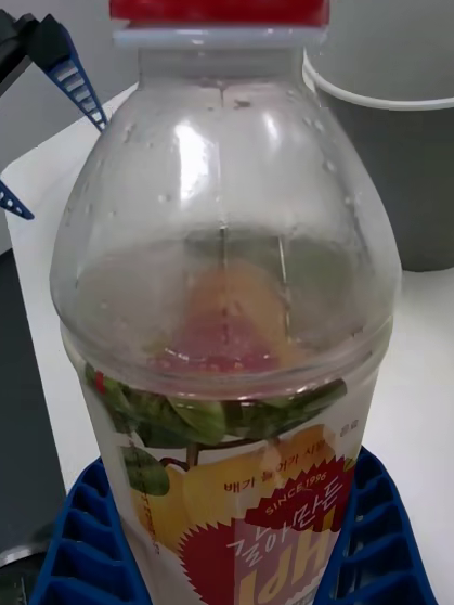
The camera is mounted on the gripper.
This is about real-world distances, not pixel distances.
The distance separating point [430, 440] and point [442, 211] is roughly twenty centimetres.
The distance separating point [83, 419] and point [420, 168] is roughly forty-three centimetres.
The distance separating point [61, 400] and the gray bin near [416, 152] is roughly forty-six centimetres.
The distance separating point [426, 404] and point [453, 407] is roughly two centimetres.
